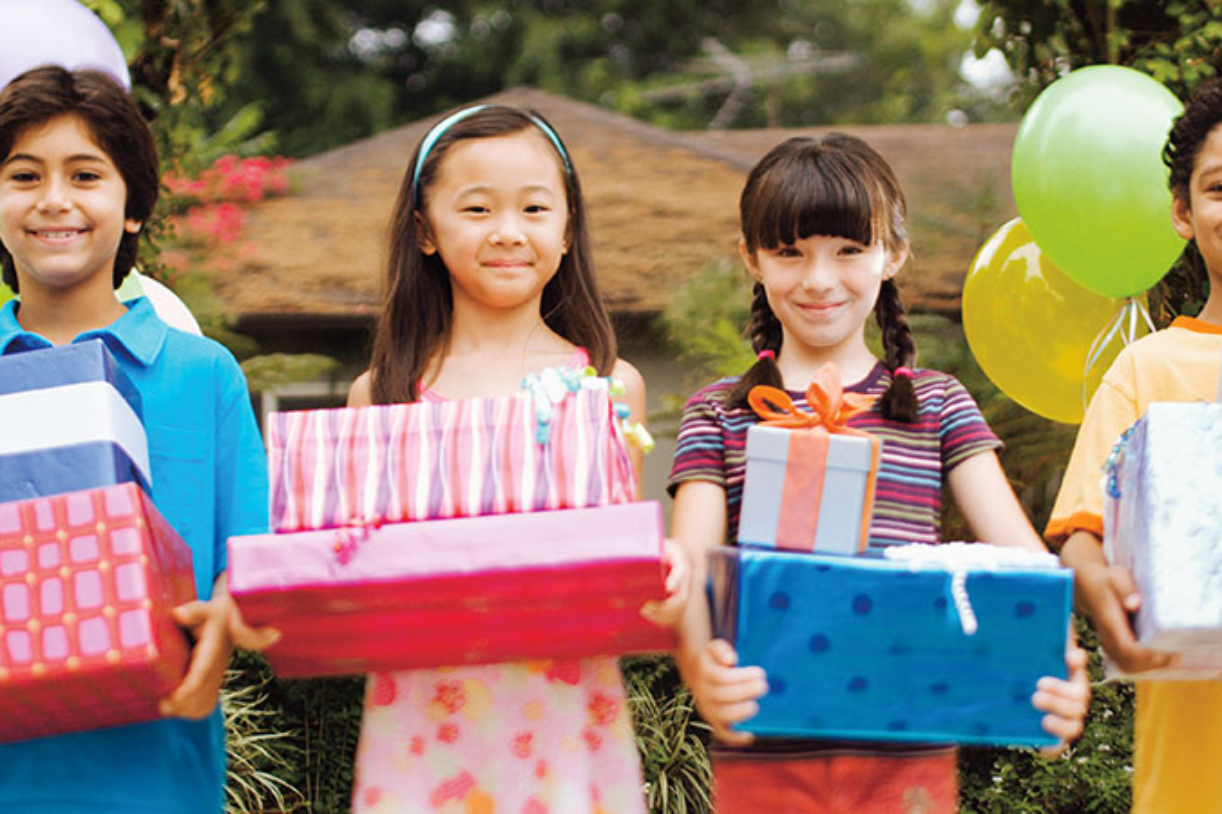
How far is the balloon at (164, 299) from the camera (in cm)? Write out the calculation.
Edge pixels: (135, 271), (201, 335)
True span ≈ 21.2 cm
Span in pixels = √((201 − 135)² + (335 − 271)²) = 92 px
Focal length ≈ 1690 px
Depth = focal length × true span / span in pixels = 1690 × 21.2 / 92 = 389.4 cm
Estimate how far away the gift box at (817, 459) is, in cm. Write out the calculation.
Edge pixels: (826, 363), (826, 553)
True span ≈ 28.8 cm
Span in pixels = 553 − 363 = 190 px
Depth = focal length × true span / span in pixels = 1690 × 28.8 / 190 = 256.2 cm
